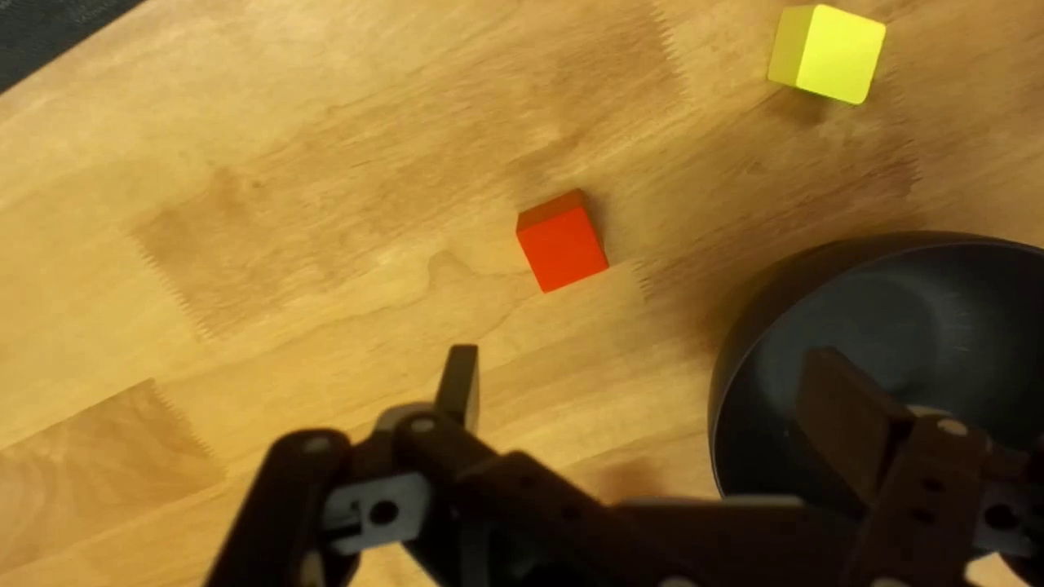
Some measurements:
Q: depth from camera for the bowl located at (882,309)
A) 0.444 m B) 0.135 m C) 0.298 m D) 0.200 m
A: C) 0.298 m
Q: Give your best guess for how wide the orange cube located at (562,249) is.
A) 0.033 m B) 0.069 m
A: A) 0.033 m
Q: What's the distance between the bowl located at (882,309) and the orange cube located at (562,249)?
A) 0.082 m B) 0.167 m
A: B) 0.167 m
